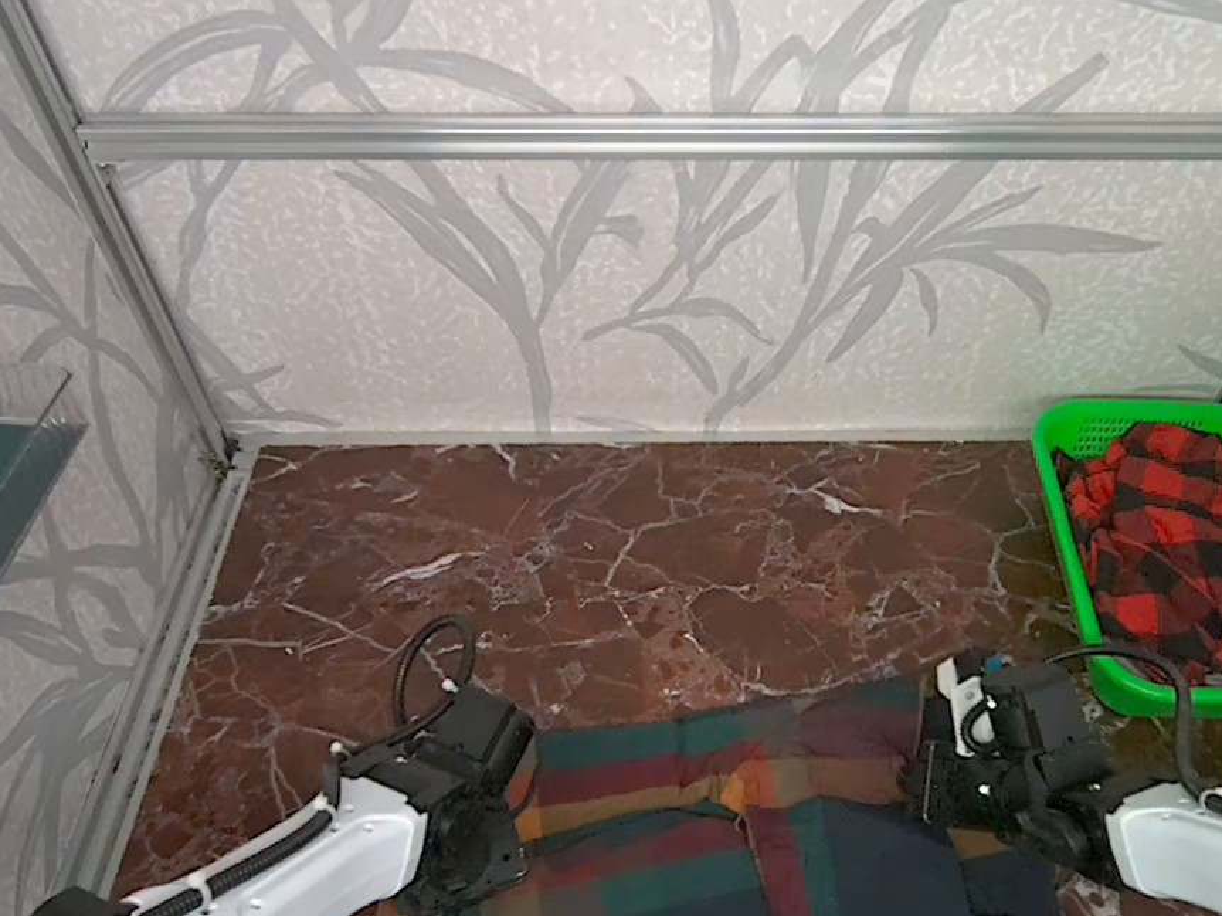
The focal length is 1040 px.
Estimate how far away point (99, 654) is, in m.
1.051
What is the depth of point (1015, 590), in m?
1.110
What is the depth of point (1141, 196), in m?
1.057
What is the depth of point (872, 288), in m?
1.138
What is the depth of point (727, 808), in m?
0.918
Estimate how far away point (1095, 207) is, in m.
1.065
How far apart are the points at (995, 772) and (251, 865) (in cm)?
53.6
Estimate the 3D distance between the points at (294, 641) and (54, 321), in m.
0.375
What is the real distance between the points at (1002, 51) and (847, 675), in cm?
59.7
